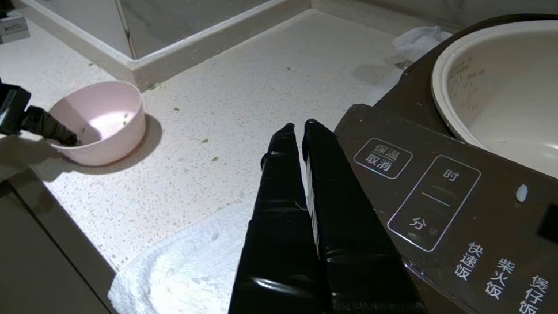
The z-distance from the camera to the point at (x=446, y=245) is 5.5 in.
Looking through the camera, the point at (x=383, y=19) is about 27.7 in away.
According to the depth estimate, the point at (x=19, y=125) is 15.4 in from the camera.
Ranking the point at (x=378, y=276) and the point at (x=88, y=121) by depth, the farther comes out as the point at (x=88, y=121).
